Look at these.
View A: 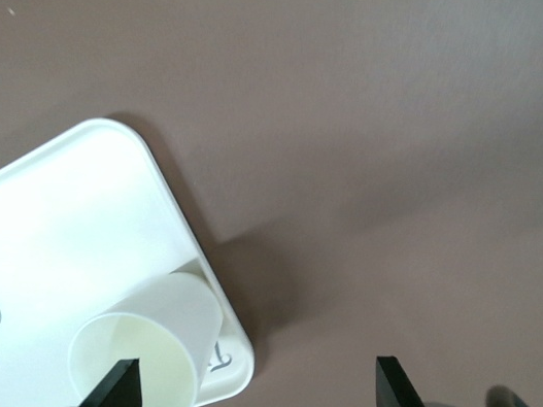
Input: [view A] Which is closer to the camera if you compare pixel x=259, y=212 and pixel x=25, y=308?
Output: pixel x=259, y=212
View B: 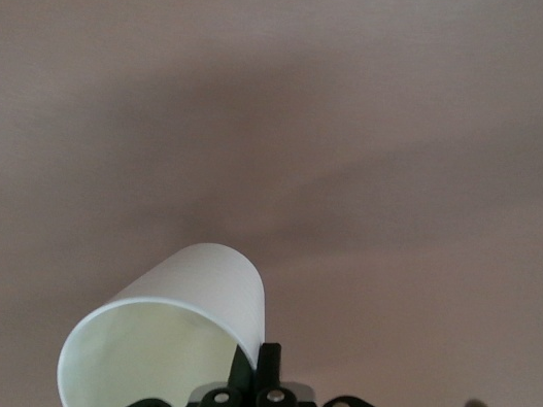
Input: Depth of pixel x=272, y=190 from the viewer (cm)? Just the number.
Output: 27.5
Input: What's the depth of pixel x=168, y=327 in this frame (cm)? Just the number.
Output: 21.4
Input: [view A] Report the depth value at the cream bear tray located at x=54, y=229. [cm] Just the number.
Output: 29.2
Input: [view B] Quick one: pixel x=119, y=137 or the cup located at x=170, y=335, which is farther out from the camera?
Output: pixel x=119, y=137
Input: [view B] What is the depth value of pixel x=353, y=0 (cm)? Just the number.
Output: 22.9
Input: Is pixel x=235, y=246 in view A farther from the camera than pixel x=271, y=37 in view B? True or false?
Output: true
